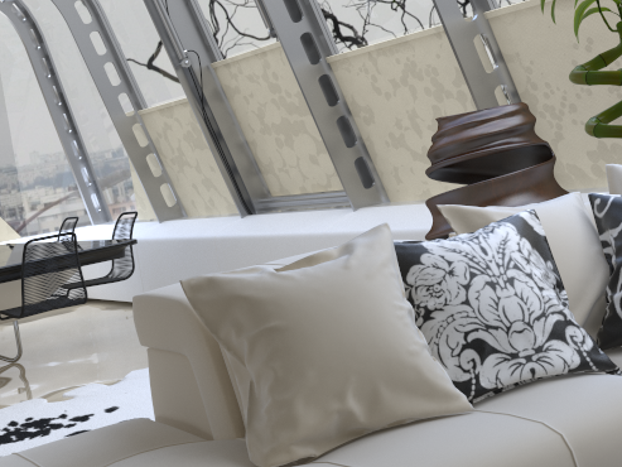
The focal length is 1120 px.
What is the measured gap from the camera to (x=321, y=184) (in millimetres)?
7980

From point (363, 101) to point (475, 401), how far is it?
4300 millimetres

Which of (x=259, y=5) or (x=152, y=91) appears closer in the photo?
(x=259, y=5)

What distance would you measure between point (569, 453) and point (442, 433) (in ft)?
0.96

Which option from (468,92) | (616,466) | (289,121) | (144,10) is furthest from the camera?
(144,10)

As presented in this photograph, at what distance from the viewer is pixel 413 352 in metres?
2.83

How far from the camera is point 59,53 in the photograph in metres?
10.7

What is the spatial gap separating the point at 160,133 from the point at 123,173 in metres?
1.40

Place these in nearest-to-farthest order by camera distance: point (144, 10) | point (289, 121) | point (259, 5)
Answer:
point (259, 5) < point (289, 121) < point (144, 10)

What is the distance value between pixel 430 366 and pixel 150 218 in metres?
8.09

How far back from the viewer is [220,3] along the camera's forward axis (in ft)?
26.2

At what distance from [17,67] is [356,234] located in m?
5.45

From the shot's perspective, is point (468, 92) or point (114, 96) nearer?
point (468, 92)

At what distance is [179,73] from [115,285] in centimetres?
277

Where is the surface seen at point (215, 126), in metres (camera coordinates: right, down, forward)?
(-0.73, -0.82, 8.51)

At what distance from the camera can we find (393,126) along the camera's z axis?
698cm

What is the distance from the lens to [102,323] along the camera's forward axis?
940cm

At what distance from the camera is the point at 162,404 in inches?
136

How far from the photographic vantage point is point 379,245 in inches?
119

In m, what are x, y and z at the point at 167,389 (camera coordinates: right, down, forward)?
(-0.44, 0.47, 3.41)

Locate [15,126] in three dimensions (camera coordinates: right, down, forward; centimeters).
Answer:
(-298, -107, 1114)

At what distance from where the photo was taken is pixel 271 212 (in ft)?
27.8

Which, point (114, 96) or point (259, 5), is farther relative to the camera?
point (114, 96)
